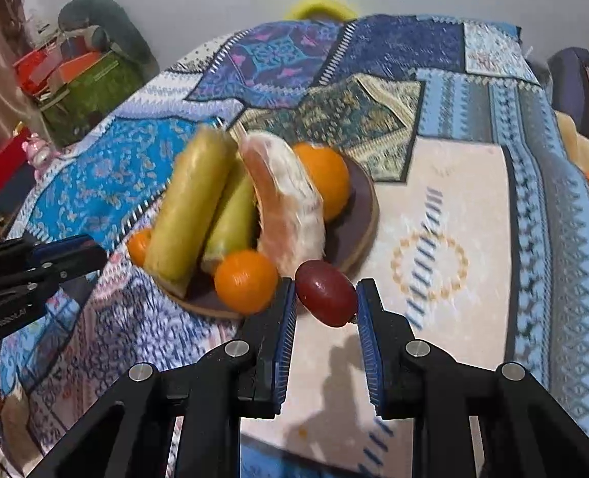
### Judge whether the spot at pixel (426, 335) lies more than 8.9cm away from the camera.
Yes.

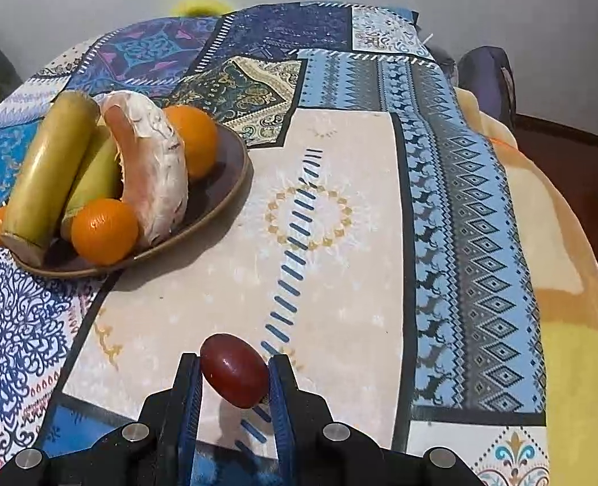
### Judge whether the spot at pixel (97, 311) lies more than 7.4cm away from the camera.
Yes.

